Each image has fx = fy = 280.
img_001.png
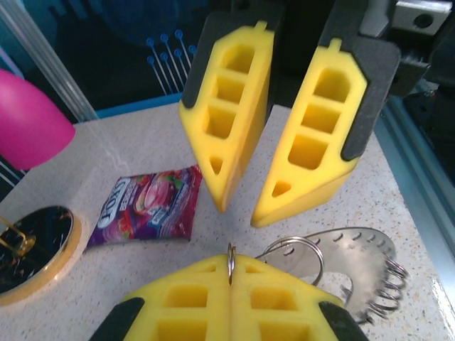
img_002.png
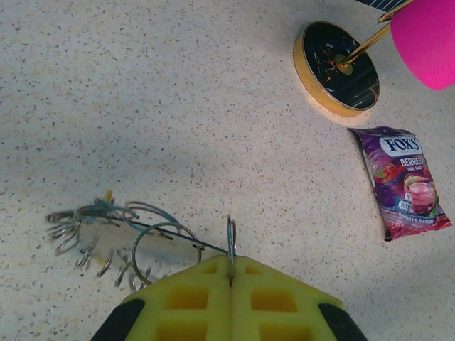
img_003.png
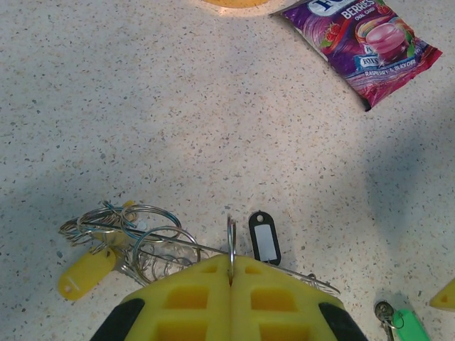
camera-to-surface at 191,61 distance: 292 mm
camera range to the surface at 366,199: 265 mm
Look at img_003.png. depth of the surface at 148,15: 305 mm
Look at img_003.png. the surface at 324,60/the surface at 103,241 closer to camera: The surface at 103,241
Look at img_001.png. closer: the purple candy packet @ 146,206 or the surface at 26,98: The surface at 26,98
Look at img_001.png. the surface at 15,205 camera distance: 532 mm
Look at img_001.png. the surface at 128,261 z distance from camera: 358 mm
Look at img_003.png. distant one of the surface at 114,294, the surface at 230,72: The surface at 230,72
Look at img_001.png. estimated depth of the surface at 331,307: 62 mm
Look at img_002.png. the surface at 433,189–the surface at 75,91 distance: 471 mm
